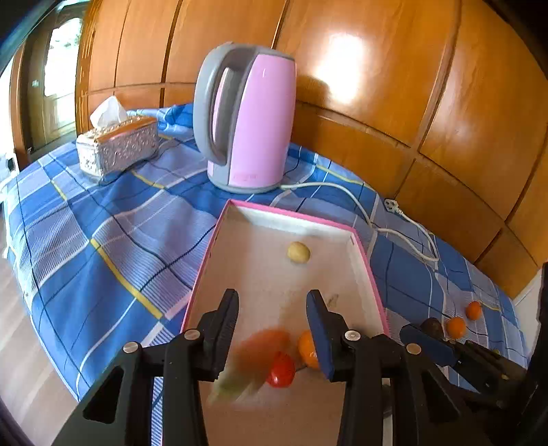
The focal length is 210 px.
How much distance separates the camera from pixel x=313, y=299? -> Around 10.8 cm
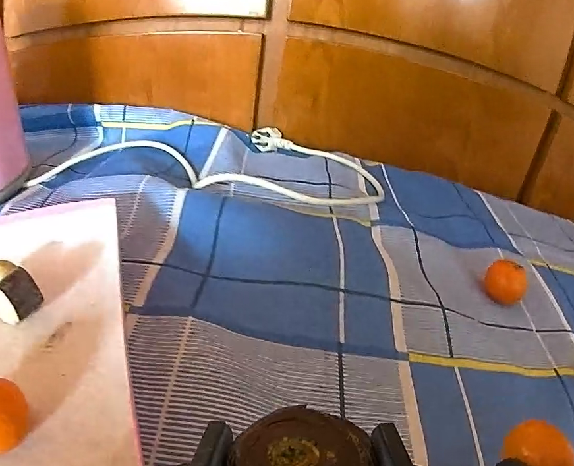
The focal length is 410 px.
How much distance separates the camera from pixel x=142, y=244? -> Around 30.1 cm
